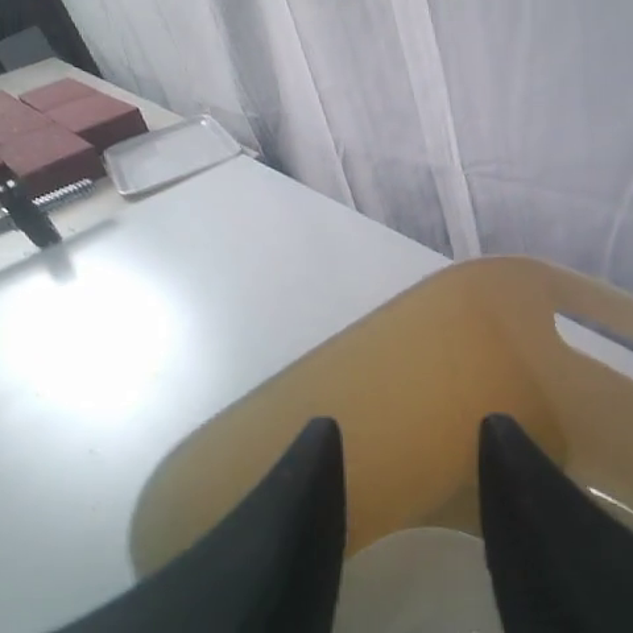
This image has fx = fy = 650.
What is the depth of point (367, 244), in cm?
65.6
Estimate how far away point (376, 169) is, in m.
0.74
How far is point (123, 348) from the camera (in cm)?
61.1
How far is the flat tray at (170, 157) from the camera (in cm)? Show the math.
Actual span ≈ 18.3 cm
Edges: (111, 178), (224, 130)
Span in pixels = √((224 − 111)² + (178 − 130)²) = 123 px
Distance from the camera = focal length × actual span ÷ span in pixels = 650 × 18.3 ÷ 123 = 96.7 cm
